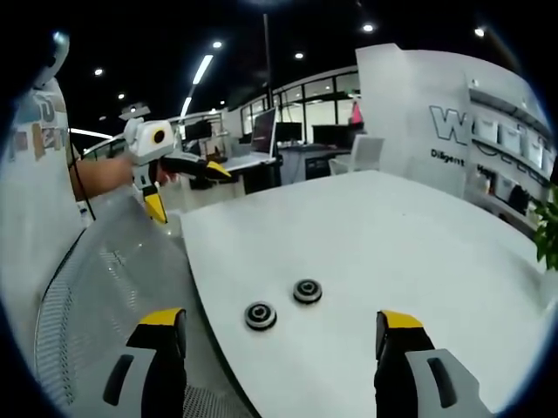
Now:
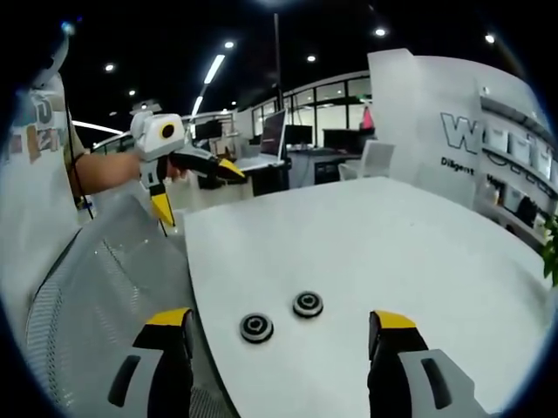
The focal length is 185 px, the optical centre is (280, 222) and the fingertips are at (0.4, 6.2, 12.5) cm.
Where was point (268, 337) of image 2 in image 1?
[272, 324]
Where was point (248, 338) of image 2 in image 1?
[253, 325]
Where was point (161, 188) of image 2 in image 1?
[154, 189]
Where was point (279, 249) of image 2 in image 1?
[275, 242]
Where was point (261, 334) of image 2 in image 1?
[266, 321]
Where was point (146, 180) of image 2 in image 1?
[139, 182]
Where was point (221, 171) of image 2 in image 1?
[210, 173]
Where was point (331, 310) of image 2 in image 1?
[329, 295]
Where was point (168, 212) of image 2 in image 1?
[161, 211]
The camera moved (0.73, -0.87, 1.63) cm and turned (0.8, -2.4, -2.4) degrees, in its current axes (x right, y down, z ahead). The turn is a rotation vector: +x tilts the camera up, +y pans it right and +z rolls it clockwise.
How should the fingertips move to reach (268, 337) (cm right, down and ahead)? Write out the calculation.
Same point in image 1: (272, 324)
Lens distortion: too large to triangulate
Depth ≈ 20.2 cm
Right of the camera ≈ -1.6 cm
Down from the camera ≈ 14.7 cm
Offset = (right, down, depth) - fingertips = (-1.6, 14.7, 20.2) - (0.4, 6.2, 12.5) = (-2.0, 8.5, 7.7) cm
Between the fingers? no
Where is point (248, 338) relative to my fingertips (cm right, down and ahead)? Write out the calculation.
Same point in image 1: (253, 325)
Lens distortion: too large to triangulate
Depth ≈ 19.1 cm
Right of the camera ≈ -3.9 cm
Down from the camera ≈ 14.2 cm
Offset = (right, down, depth) - fingertips = (-3.9, 14.2, 19.1) - (0.4, 6.2, 12.5) = (-4.3, 8.0, 6.6) cm
Between the fingers? no
